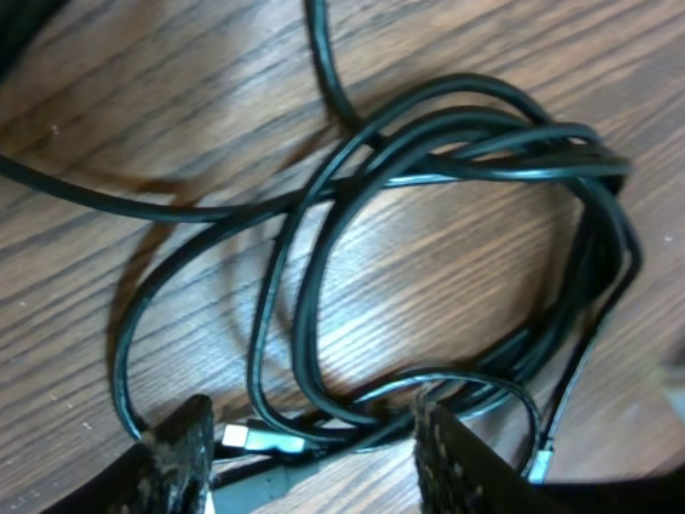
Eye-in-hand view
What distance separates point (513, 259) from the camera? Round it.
Point (513, 259) sits 18 cm from the camera.

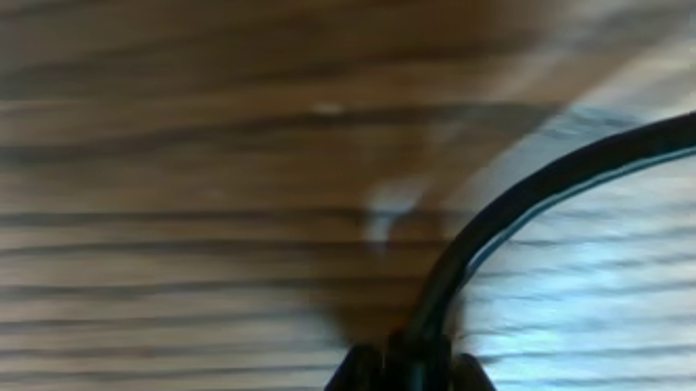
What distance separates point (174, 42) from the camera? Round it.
Point (174, 42) sits 8 cm from the camera.

